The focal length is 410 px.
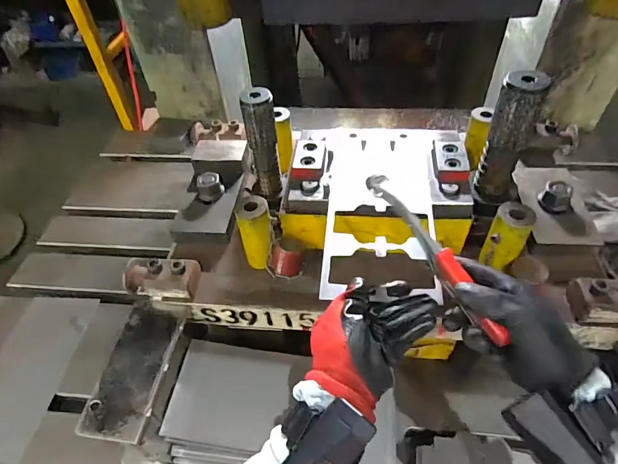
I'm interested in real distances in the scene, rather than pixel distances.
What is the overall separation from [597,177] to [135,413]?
3.165 feet

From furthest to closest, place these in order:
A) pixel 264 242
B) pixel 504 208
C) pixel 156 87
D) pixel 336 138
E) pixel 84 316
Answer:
1. pixel 156 87
2. pixel 84 316
3. pixel 336 138
4. pixel 264 242
5. pixel 504 208

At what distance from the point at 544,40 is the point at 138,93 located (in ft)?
3.305

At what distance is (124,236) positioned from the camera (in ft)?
2.682

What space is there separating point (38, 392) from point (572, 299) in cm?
73.9

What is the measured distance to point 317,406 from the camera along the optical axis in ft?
0.970

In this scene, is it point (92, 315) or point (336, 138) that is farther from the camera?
point (92, 315)

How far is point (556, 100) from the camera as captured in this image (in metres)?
0.897

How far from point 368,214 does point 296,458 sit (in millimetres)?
293

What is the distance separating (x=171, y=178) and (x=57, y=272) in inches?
12.37

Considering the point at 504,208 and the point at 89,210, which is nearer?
the point at 504,208

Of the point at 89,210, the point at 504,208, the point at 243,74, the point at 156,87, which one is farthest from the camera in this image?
the point at 243,74

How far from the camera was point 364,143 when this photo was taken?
0.575 metres

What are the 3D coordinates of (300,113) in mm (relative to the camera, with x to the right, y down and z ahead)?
(-30, -403, 1433)

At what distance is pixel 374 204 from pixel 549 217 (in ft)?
0.818

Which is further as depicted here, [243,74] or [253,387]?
[243,74]

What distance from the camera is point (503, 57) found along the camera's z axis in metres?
1.061

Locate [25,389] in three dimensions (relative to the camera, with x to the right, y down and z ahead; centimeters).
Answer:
(-42.5, 23.6, 59.2)

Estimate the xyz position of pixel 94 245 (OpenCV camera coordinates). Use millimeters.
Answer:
(-418, 28, 791)

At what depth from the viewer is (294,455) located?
0.266m

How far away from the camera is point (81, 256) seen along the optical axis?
0.758 meters

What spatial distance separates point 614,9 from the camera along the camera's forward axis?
0.954 feet

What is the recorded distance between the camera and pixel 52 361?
615 mm
